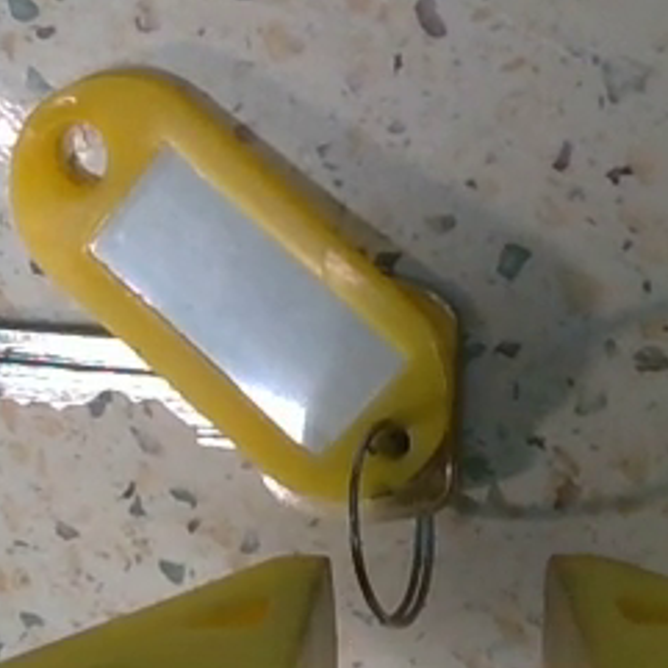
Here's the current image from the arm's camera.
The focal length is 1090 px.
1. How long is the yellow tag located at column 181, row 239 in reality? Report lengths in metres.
0.049
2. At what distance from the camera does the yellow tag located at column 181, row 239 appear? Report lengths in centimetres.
10.1
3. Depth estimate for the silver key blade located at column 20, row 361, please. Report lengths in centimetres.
11.0
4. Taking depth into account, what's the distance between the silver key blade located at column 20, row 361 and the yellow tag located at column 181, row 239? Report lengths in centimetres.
2.4
